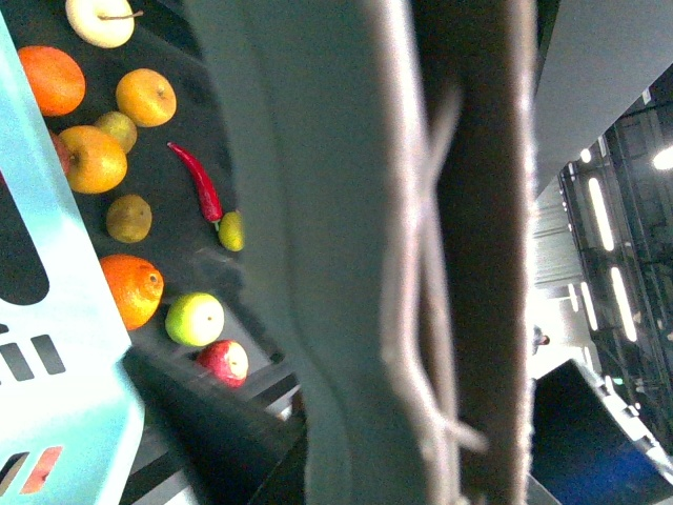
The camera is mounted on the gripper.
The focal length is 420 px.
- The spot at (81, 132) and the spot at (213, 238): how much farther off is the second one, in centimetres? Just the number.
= 24.8
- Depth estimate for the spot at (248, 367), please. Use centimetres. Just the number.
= 74.7
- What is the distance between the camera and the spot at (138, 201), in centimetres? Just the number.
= 56.2
